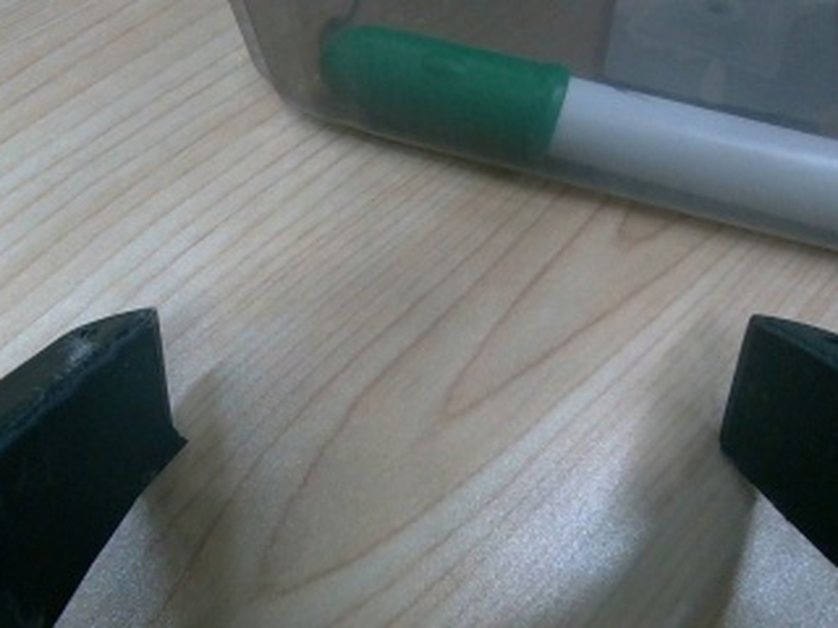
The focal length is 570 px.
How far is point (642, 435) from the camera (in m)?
0.100
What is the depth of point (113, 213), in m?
0.116
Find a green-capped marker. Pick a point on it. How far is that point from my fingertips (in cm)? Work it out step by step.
Where the fingertips would meet: pixel (441, 352), depth ≈ 11.4 cm
Green-capped marker: pixel (472, 98), depth ≈ 10.5 cm
Forward = object depth - fingertip depth = 10.5 - 11.4 = -0.9 cm
Right of the fingertips ≈ 0.5 cm
Down from the fingertips ≈ -4.8 cm
Distance = √(forward² + right² + down²) = √((-0.9)² + 0.5² + (-4.8)²) = 4.9 cm
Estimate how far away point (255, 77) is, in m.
0.132
